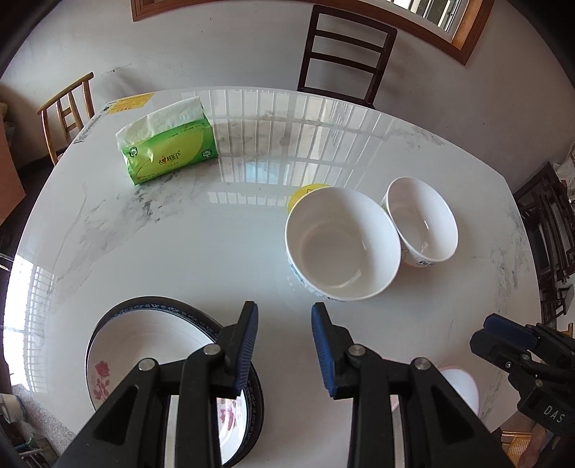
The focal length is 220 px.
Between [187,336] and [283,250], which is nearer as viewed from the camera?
[187,336]

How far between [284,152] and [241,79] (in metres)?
0.826

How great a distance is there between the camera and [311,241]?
0.799 feet

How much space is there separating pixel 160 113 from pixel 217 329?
0.280 metres

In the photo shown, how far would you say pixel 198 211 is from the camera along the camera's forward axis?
26.1cm

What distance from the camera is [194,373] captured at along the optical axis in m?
0.062

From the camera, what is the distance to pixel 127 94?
0.749 m

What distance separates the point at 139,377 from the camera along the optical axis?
5.6 centimetres

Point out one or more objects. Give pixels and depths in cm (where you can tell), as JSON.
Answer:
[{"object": "blue-striped bowl", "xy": [341, 245], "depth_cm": 25.2}, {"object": "dark-rimmed plate", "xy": [257, 400], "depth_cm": 16.4}, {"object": "rose-patterned plate", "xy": [141, 333], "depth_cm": 17.0}, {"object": "green tissue pack", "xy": [169, 151], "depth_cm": 24.1}, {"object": "yellow sticker", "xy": [306, 191]}]

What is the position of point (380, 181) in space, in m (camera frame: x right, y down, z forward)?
(0.154, -0.107, 0.316)

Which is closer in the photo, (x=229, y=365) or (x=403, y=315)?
(x=229, y=365)

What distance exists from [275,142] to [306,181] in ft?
0.305

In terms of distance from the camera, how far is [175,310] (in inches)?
6.92

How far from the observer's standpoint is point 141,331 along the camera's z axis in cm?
17.0

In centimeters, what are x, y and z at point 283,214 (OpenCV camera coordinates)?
(-0.1, -4.2, 27.1)

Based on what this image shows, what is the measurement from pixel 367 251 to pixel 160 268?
0.800ft

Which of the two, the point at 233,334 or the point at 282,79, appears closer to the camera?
the point at 233,334

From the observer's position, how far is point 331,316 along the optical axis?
0.228 m
